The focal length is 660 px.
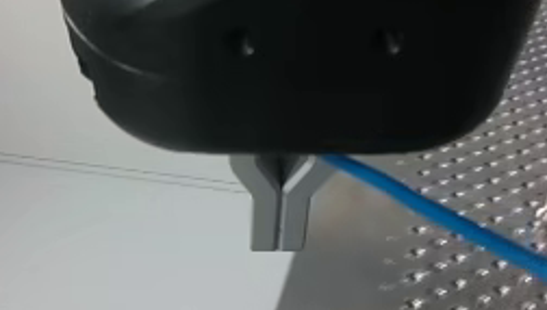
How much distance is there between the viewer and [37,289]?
128.6 centimetres

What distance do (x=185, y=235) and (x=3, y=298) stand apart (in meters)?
0.400

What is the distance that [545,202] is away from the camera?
374mm

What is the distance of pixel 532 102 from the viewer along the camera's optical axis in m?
0.502

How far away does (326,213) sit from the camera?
1.237 feet

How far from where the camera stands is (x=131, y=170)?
63.68 inches

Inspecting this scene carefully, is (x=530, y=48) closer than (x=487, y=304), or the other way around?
(x=487, y=304)

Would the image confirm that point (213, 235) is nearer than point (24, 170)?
Yes

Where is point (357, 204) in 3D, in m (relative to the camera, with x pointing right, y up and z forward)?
(0.048, -0.029, 0.385)

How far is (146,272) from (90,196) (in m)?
0.320

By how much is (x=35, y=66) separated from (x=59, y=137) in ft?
0.617

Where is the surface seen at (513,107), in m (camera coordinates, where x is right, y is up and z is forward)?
(0.173, 0.034, 0.495)

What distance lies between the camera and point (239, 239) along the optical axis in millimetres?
1436

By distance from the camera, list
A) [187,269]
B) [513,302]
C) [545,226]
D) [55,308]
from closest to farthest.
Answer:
[513,302] < [545,226] < [55,308] < [187,269]

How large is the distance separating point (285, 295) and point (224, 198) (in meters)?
1.254

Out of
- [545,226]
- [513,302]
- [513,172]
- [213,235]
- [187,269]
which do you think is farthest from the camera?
[213,235]

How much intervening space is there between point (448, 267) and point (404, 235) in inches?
1.26

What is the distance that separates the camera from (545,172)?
1.375ft

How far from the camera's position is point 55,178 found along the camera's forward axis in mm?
1627

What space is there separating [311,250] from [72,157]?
139.6cm

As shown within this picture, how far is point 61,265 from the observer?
1351 millimetres

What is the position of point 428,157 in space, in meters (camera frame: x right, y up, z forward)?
(0.099, -0.002, 0.432)
